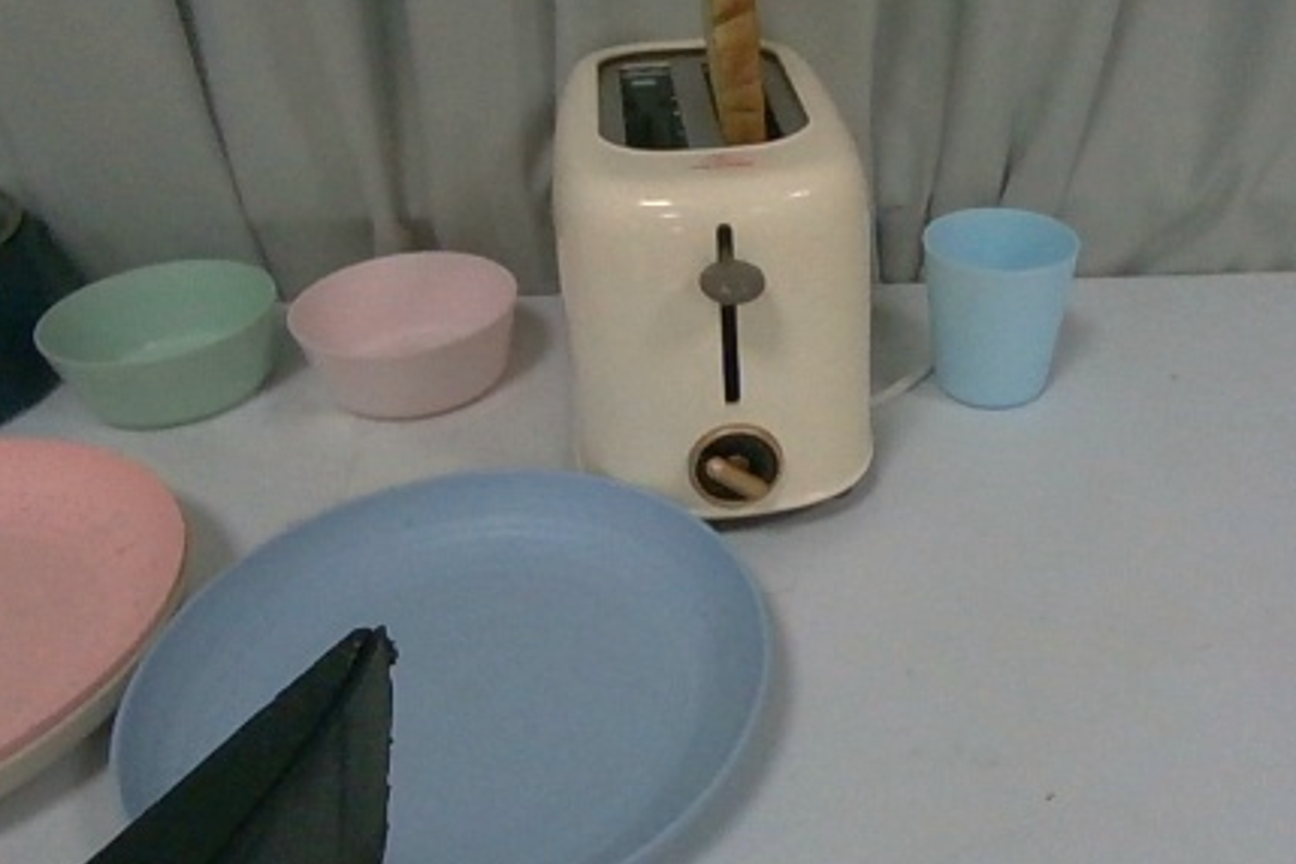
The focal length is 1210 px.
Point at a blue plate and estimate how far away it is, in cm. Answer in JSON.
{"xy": [578, 629], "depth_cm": 47.6}
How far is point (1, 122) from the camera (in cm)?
64.8
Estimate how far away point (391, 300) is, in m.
0.678
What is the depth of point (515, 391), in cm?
64.6
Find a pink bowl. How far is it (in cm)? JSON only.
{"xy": [397, 312], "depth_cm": 68.0}
